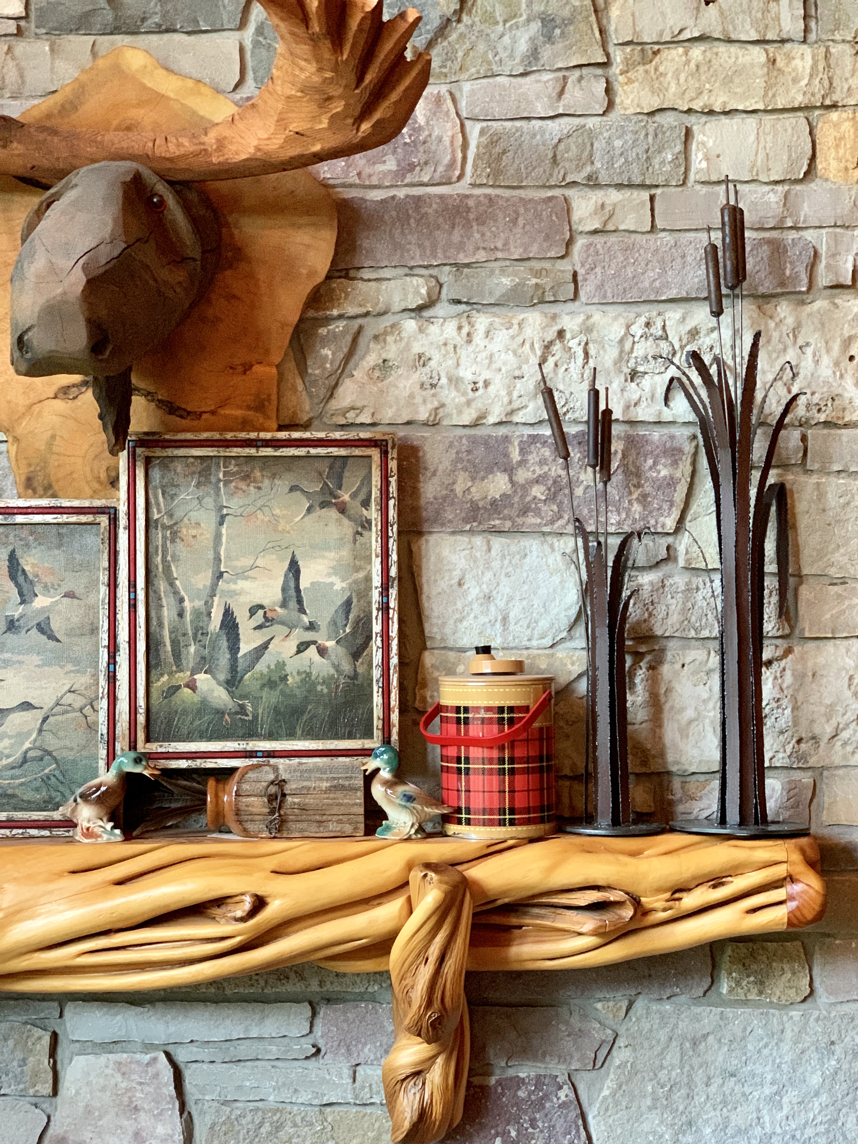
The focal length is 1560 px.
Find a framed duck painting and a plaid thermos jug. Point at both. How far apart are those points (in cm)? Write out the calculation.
Framed duck painting: pixel (258, 596), depth ≈ 229.6 cm
Plaid thermos jug: pixel (495, 749), depth ≈ 215.2 cm
Offset across the image ≈ 40.3 cm
Depth offset = 229.6 - 215.2 = 14.4 cm
Total distance = sqrt(offset across the image^2 + depth offset^2) = sqrt(40.3^2 + 14.4^2) = 42.8 cm
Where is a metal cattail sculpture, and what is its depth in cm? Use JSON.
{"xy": [738, 540], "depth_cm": 222.0}
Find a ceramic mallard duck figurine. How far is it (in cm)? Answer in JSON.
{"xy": [104, 799], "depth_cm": 214.2}
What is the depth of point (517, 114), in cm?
238.8
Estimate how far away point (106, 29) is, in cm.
239.3
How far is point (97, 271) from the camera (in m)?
2.036
